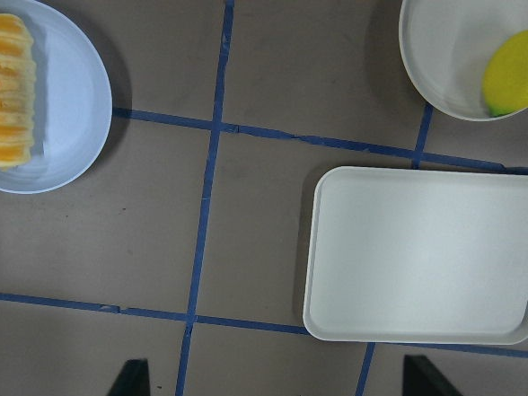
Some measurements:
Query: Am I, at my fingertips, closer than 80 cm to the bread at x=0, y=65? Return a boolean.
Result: true
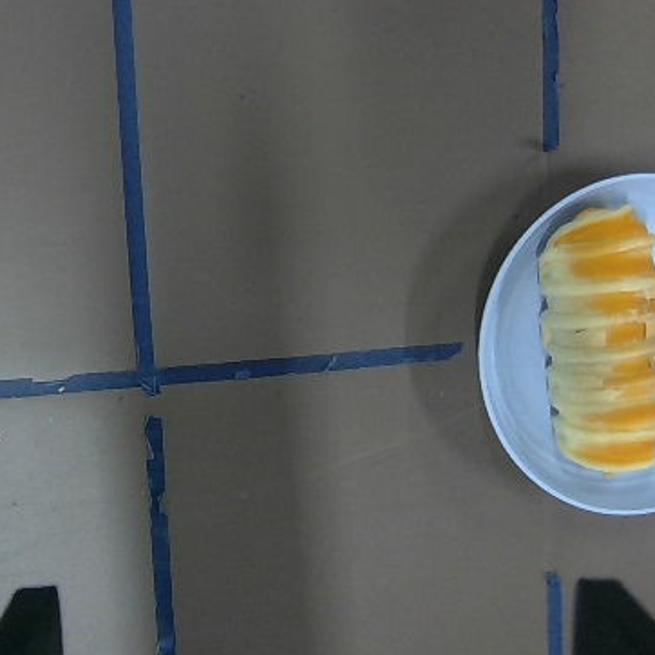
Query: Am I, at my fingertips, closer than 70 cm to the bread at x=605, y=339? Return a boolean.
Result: true
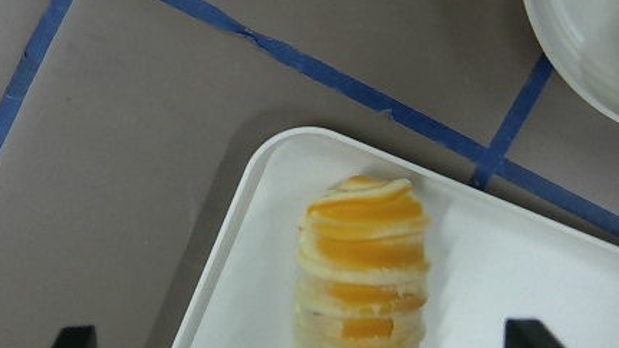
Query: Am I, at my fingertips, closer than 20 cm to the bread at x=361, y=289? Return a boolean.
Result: true
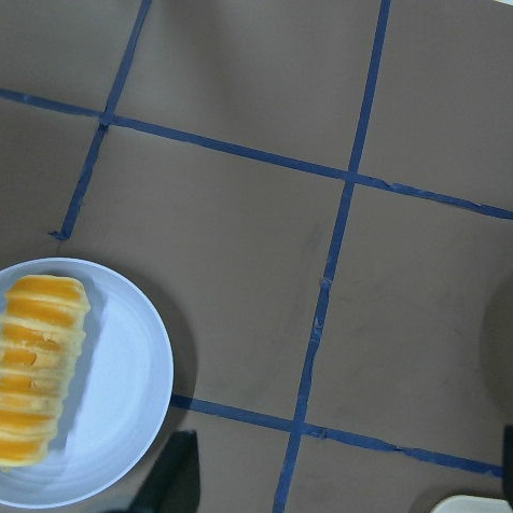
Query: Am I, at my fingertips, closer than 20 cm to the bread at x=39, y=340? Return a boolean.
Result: false
